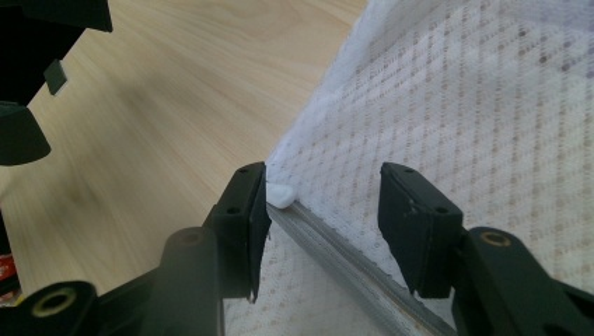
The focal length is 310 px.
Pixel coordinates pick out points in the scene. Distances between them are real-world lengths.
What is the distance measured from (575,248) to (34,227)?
0.32 metres

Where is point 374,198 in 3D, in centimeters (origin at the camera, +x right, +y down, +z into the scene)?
(3.2, 1.2, 12.5)

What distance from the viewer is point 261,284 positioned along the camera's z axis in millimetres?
135

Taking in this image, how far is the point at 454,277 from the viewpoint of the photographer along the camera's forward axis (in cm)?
6.7

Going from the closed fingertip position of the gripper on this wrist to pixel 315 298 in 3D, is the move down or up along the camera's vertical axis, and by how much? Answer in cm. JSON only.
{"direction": "down", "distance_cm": 4.6}

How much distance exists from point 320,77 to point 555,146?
0.332ft

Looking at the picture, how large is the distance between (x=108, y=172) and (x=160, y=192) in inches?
2.33

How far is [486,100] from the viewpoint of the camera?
111 millimetres

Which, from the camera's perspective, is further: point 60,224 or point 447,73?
point 60,224

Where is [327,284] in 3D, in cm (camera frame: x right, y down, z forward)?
(1.2, 4.6, 12.0)

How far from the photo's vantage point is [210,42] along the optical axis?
0.21 metres

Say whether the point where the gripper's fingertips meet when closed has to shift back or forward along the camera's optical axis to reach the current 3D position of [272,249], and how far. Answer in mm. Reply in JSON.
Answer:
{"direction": "forward", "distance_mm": 25}

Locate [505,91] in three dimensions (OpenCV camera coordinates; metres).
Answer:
(0.074, -0.027, 0.108)

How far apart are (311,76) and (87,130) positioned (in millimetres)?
196

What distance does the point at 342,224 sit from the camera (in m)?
0.13

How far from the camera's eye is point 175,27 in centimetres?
23.2

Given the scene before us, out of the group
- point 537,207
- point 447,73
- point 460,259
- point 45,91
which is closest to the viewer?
point 460,259

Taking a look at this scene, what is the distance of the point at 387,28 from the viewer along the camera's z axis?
0.424 feet

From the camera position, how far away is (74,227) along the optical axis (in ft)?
0.69

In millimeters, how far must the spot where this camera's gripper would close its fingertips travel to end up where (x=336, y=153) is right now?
32

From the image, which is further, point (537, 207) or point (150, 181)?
point (150, 181)

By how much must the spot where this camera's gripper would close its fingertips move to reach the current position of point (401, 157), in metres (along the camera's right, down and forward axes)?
(0.034, -0.011, 0.011)

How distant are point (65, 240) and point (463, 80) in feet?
0.85

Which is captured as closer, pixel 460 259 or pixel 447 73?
pixel 460 259

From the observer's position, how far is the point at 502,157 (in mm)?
104

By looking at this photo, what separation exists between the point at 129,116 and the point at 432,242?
225 millimetres

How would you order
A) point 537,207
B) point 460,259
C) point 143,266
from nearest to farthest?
point 460,259, point 537,207, point 143,266
